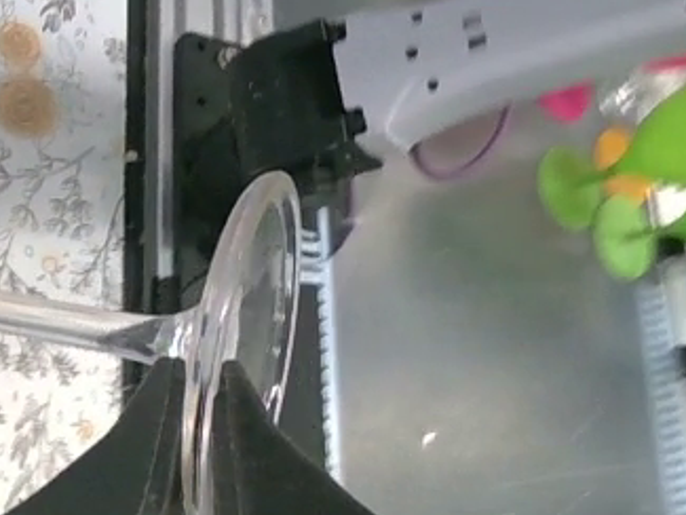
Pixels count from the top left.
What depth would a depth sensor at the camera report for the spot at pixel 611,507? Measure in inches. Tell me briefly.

About 27 in.

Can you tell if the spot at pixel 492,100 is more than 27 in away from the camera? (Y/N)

N

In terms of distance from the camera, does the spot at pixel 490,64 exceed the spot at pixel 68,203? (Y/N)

N

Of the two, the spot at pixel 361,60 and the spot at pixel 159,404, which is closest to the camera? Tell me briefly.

The spot at pixel 159,404 is closer.

